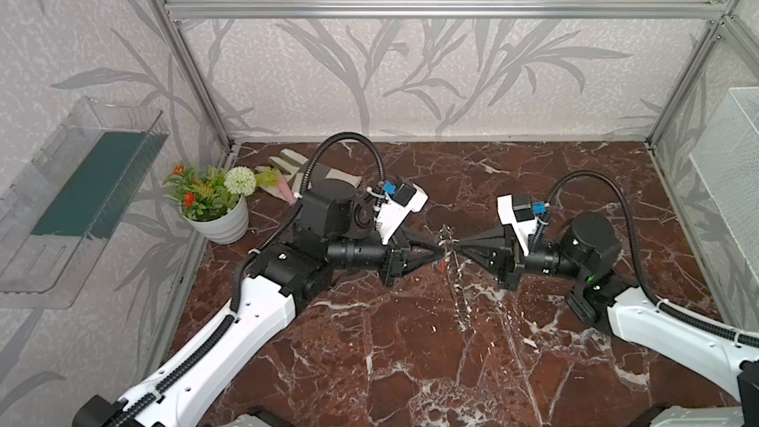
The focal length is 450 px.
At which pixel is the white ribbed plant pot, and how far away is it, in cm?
(229, 228), 97.8 cm
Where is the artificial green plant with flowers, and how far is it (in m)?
(207, 193), 0.884 m
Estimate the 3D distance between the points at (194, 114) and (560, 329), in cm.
99.5
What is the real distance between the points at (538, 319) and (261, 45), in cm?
87.1
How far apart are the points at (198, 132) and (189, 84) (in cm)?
12.7
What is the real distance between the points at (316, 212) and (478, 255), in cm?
27.1
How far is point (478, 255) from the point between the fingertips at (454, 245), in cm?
4.2
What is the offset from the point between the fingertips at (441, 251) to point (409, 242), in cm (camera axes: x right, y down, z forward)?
-4.7, -2.0, -4.6
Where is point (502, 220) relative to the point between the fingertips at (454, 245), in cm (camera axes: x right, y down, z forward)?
6.3, -4.4, -6.7
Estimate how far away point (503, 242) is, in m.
0.668
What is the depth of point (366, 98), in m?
1.188
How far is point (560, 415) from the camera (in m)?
0.805
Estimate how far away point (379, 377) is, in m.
0.844
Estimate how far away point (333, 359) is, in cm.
86.6
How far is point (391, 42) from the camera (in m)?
1.060
